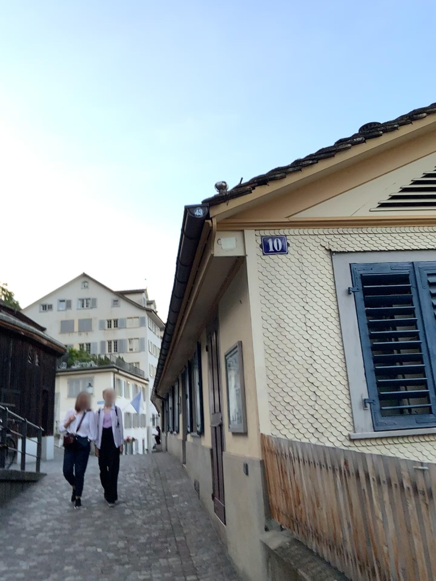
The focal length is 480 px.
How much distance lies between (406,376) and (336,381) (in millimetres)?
603

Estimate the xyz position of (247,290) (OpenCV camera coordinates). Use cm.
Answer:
(23, 5, 369)

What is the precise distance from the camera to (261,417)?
11.3ft

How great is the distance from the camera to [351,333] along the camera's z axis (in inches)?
144

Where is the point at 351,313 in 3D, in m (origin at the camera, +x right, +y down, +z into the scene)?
(1.03, 0.22, 3.71)

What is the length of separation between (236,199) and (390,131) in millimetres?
1423

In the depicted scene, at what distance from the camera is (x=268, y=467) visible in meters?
3.24

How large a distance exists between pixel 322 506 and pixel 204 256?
2.34 meters

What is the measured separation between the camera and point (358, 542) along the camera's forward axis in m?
1.96

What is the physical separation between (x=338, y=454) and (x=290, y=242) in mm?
2068

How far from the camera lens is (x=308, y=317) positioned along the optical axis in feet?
12.1

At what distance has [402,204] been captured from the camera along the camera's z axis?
13.1ft

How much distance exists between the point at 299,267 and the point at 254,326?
0.61m

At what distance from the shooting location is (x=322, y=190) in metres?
4.02

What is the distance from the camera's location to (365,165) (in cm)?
412

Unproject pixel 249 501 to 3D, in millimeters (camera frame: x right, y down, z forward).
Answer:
(232, 1543, 3441)

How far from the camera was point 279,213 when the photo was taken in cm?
393
